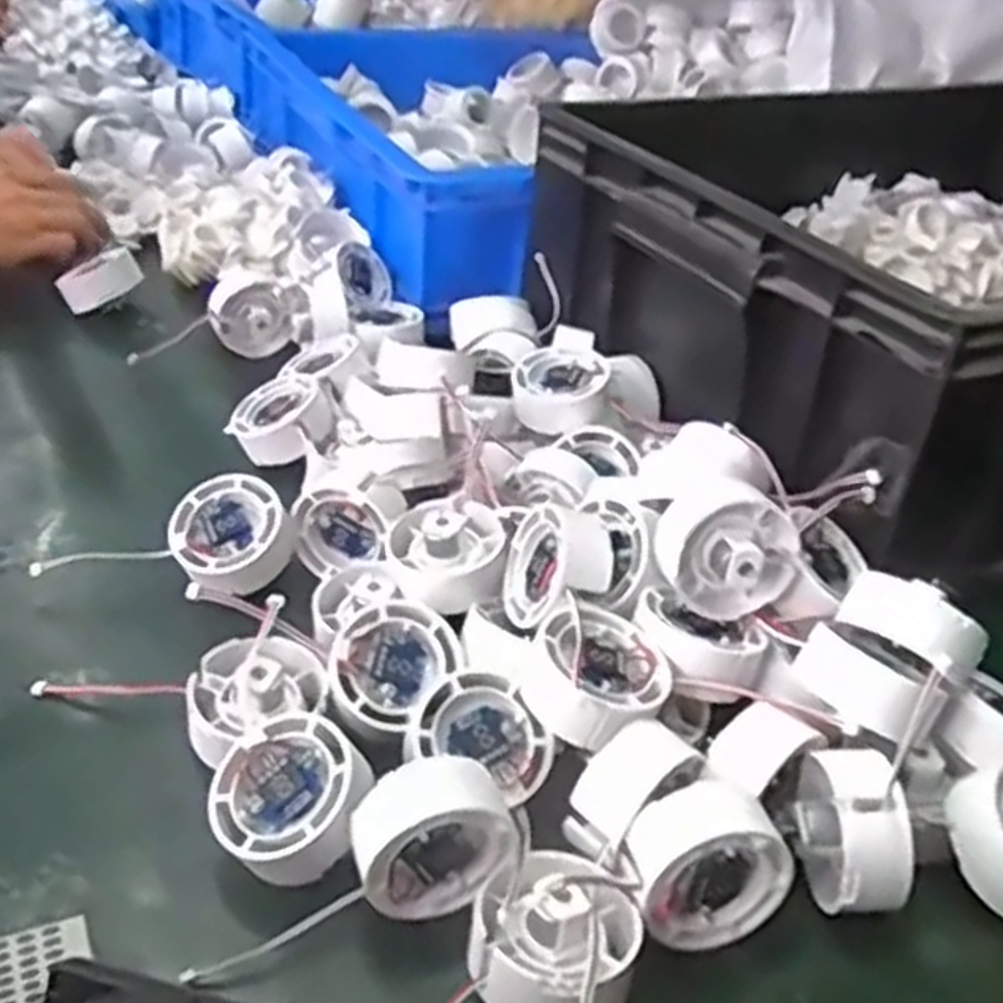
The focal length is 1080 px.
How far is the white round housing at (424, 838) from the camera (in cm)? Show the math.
Edges: (350, 838), (518, 838)
Actual size ~ 5.8 cm
Apparent size = 518 - 350 = 168 px
Distance from the camera = focal length * actual size / apparent size = 1080 * 5.8 / 168 = 37.3 cm
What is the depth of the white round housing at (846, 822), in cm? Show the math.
Edges: (851, 749), (851, 914)
Actual size ~ 5.8 cm
Apparent size = 914 - 749 = 165 px
Distance from the camera = focal length * actual size / apparent size = 1080 * 5.8 / 165 = 38.0 cm
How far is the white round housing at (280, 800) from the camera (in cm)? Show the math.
Edges: (348, 737), (231, 855)
Actual size ~ 6.0 cm
Apparent size = sqrt((348 - 231)**2 + (855 - 737)**2) = 166 px
Distance from the camera = focal length * actual size / apparent size = 1080 * 6.0 / 166 = 39.0 cm
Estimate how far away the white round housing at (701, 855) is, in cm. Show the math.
Edges: (707, 778), (707, 951)
Actual size ~ 5.9 cm
Apparent size = 951 - 778 = 173 px
Distance from the camera = focal length * actual size / apparent size = 1080 * 5.9 / 173 = 36.8 cm
